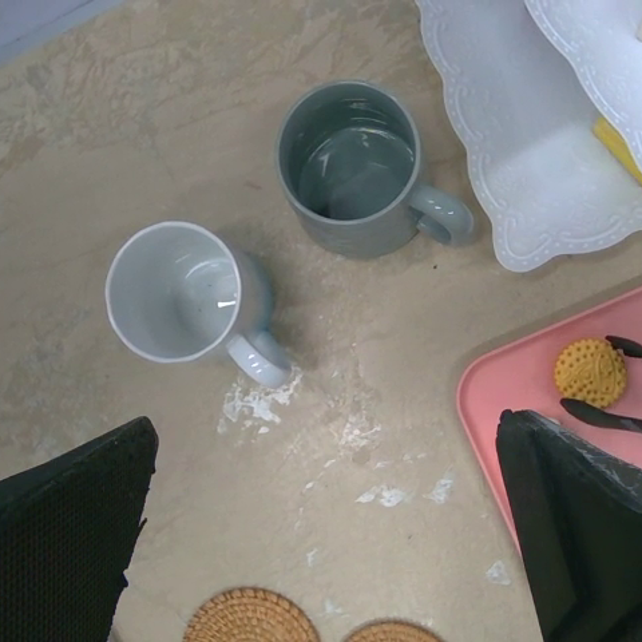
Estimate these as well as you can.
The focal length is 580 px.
### To end up at the grey mug at x=363, y=199, should the white mug at x=189, y=300 be nudged left or right?
right

### Is the yellow pastry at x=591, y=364 less than 3 centimeters wide?
No.

### right or left: where does the grey mug at x=363, y=199 have to go to get to the yellow pastry?
right

### Quick one: in the image, is the grey mug at x=363, y=199 down or up from the white mug at x=189, y=300?
up

### The yellow pastry remains still. In the picture, must the grey mug at x=363, y=199 travel down or up to get to it?
down

